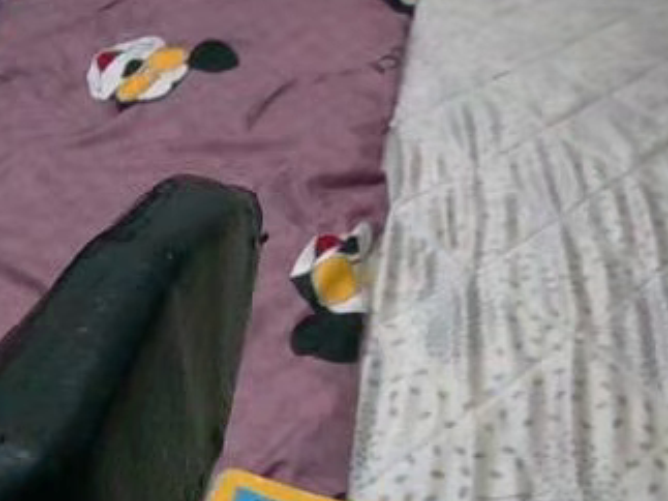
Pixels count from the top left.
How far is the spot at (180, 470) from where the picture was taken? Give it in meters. I'd say 0.083 m.
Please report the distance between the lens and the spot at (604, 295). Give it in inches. Roughly 23.8 in.
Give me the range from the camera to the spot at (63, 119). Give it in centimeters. Maybe 76.7 cm.
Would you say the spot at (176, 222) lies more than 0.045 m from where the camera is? Yes.
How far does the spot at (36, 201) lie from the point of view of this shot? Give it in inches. Its depth is about 26.7 in.
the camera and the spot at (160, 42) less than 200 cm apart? Yes.
